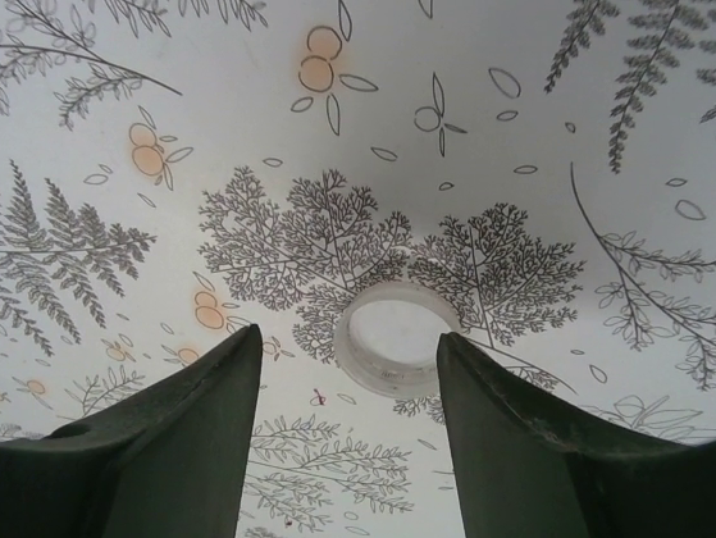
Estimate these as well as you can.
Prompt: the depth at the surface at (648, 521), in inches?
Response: About 1.9 in.

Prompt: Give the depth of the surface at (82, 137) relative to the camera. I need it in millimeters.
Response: Somewhere near 157 mm.

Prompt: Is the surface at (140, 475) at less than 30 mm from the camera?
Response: No.

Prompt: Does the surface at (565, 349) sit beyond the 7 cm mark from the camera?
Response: Yes.

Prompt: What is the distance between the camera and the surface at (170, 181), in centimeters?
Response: The camera is 15.8 cm from the surface at (170, 181).

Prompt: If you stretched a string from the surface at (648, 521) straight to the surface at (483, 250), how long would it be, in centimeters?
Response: Best guess: 10.6 cm.

